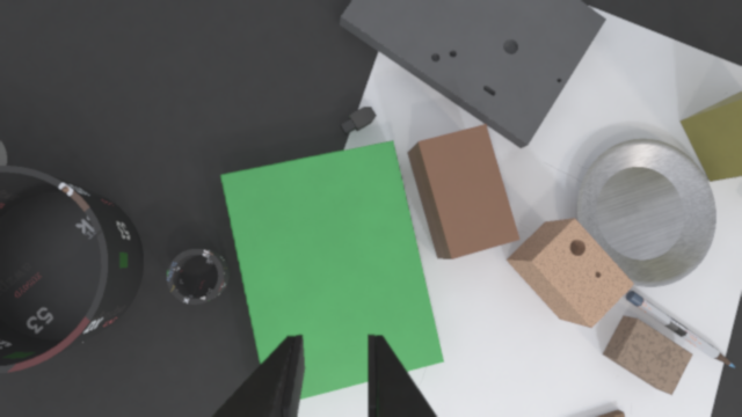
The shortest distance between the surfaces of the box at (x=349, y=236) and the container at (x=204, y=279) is 0.5 inches.
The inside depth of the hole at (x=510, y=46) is 0.2 inches.
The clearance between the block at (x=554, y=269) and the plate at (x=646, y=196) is 0.2 inches.
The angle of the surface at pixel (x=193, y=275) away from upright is 90°.
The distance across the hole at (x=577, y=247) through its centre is 0.5 inches.
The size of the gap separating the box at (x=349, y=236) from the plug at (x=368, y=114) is 0.6 inches.
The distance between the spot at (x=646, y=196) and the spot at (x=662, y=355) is 5.6 inches.
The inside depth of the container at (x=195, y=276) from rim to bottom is 1.1 inches.
